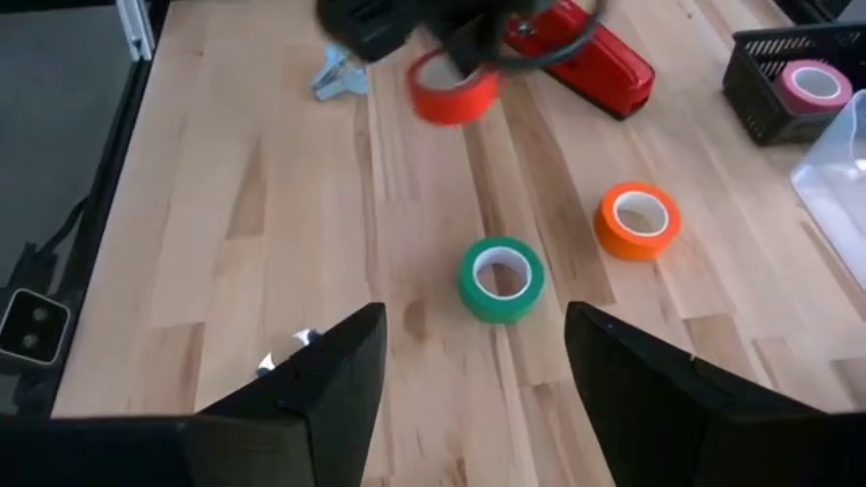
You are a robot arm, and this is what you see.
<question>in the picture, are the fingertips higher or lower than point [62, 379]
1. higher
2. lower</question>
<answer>1.</answer>
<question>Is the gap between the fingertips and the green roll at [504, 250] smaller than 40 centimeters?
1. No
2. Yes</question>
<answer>2.</answer>
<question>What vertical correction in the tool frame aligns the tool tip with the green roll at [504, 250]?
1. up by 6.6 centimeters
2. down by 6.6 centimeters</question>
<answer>2.</answer>
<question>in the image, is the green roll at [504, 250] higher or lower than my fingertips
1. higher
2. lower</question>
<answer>1.</answer>
